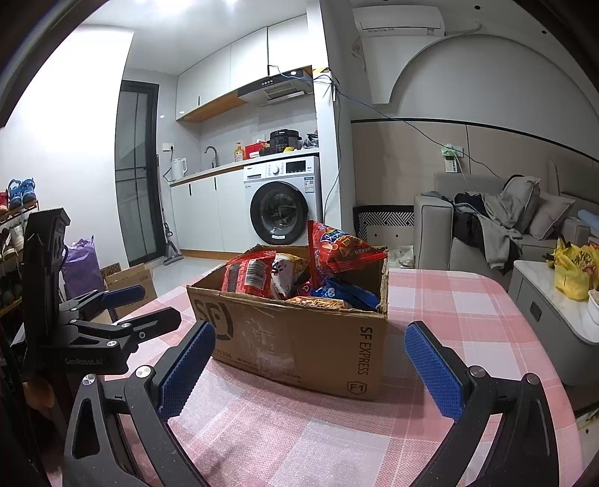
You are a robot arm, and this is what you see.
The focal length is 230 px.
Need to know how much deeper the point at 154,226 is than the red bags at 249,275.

about 1.97 metres

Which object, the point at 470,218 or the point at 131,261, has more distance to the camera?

the point at 131,261

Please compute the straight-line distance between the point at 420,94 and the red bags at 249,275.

about 2.43 metres

